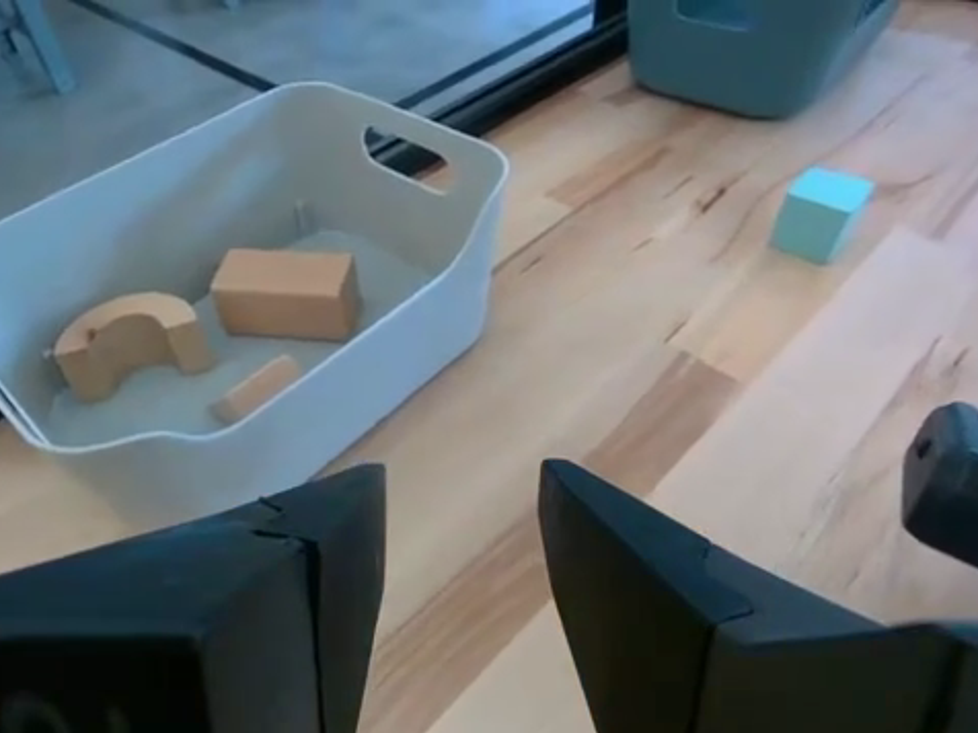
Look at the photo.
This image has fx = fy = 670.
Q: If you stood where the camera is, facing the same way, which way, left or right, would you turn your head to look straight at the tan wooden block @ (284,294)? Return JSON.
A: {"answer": "left"}
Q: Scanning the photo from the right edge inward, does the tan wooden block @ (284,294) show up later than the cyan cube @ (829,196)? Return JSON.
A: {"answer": "yes"}
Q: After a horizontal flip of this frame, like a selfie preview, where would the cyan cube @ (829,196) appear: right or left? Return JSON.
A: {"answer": "left"}
